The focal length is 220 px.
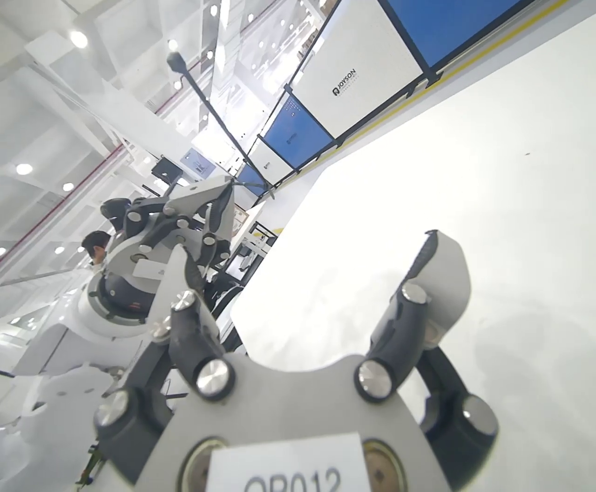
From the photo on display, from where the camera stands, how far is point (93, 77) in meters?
3.99

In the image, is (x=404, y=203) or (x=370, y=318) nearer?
(x=370, y=318)

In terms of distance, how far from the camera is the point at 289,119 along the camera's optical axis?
3236 mm

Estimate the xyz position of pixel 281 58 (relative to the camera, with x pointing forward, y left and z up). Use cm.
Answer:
(577.6, 53.7, 488.3)

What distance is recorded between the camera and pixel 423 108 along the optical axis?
178.4 cm

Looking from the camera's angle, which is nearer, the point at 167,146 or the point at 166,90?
the point at 167,146

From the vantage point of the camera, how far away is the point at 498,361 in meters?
0.14

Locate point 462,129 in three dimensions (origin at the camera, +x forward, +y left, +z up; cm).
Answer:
(30.9, -23.7, 15.6)

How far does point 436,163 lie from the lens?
12.22 inches

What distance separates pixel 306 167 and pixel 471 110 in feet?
12.23

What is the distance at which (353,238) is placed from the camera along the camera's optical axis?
1.179 feet

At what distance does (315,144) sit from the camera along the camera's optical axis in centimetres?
341.1

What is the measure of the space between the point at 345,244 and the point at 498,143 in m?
0.23

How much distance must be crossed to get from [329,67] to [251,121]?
15.168ft

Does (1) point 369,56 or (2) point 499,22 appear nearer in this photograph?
(2) point 499,22

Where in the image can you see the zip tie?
[222,124]

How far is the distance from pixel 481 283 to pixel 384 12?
2.56 metres

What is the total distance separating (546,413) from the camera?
11.3 centimetres
